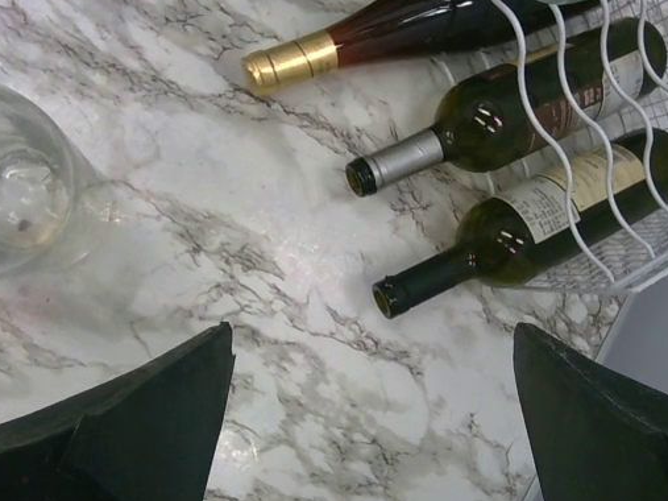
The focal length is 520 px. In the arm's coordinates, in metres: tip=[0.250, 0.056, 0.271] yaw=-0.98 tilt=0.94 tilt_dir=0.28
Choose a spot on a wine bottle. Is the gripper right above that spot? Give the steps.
Wine bottle: at (514, 236)
Going straight down, the gripper lands at: (256, 299)
Gap right in the image: about 0.178 m
Gap up in the image: about 0.043 m
Image right, in the arm's axes = (cos(yaw), sin(yaw)) = (cos(-0.98), sin(-0.98)) = (0.557, -0.830)
Image up, in the arm's axes = (-sin(yaw), cos(yaw)) = (0.830, 0.557)
Move = gap right * image right + gap up * image up = 0.178 * (0.557, -0.830) + 0.043 * (0.830, 0.557) = (0.135, -0.124) m
Target = tip + move = (0.250, 0.056) + (0.135, -0.124) = (0.385, -0.068) m
Length of the move = sqrt(0.135^2 + (-0.124)^2) = 0.183 m
Lined up (within 0.02 m)? 0.183 >= 0.02, so no
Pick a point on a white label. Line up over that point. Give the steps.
White label: at (538, 198)
Going straight down, the gripper lands at: (256, 299)
Gap right in the image: about 0.200 m
Gap up in the image: about 0.073 m
Image right, in the arm's axes = (cos(yaw), sin(yaw)) = (cos(-0.98), sin(-0.98)) = (0.557, -0.830)
Image up, in the arm's axes = (-sin(yaw), cos(yaw)) = (0.830, 0.557)
Move = gap right * image right + gap up * image up = 0.200 * (0.557, -0.830) + 0.073 * (0.830, 0.557) = (0.172, -0.125) m
Target = tip + move = (0.250, 0.056) + (0.172, -0.125) = (0.422, -0.069) m
Length of the move = sqrt(0.172^2 + (-0.125)^2) = 0.213 m
Lined up already (within 0.02 m)? 0.213 >= 0.02, so no
